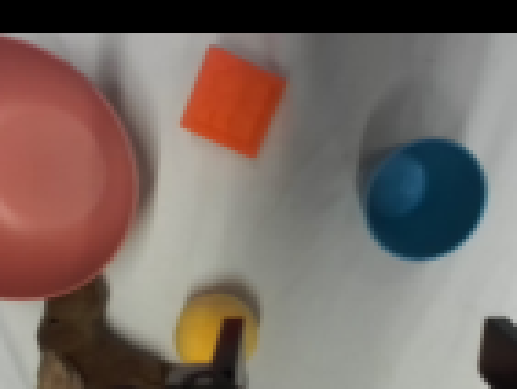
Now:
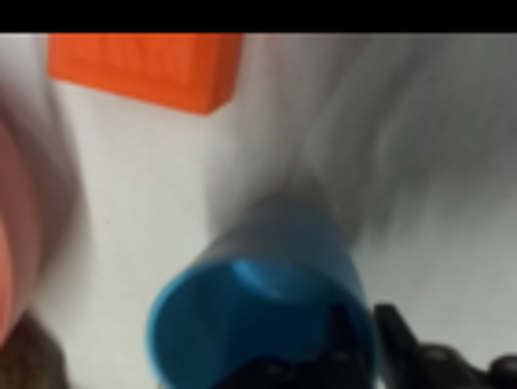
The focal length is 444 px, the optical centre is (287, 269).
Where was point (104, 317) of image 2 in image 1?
[145, 270]
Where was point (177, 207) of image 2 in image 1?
[211, 206]
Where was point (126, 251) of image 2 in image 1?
[172, 228]
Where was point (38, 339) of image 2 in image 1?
[94, 280]
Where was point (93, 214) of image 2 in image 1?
[157, 202]
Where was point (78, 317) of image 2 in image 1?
[127, 268]
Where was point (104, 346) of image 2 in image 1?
[139, 290]
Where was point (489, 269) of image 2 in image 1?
[384, 269]
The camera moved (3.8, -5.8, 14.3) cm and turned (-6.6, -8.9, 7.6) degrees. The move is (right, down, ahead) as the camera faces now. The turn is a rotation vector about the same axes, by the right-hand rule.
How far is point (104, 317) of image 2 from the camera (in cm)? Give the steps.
Same point in image 1: (145, 270)
Lens distortion: small
Corrected for the turn = (145, 270) rotated by (6.6, 8.9, -7.6) degrees = (215, 233)
Parallax in x = 215 - 104 = 111 px
Pixels from centre = 215 - 287 = -72 px
Depth = (focal length · move right - pixels from centre · move ahead) / parallax = (444 · 3.8 - (-72) · 14.3) / 111 = (1687.2 - (-1029.6)) / 111 = 2716.8 / 111 = 24.5 cm
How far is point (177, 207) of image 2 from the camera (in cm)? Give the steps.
Same point in image 1: (211, 206)
Lens distortion: small
Corrected for the turn = (211, 206) rotated by (6.6, 8.9, -7.6) degrees = (269, 160)
Parallax in x = 269 - 177 = 92 px
Pixels from centre = 269 - 287 = -18 px
Depth = (focal length · move right - pixels from centre · move ahead) / parallax = (444 · 3.8 - (-18) · 14.3) / 92 = (1687.2 - (-257.4)) / 92 = 1944.6 / 92 = 21.1 cm
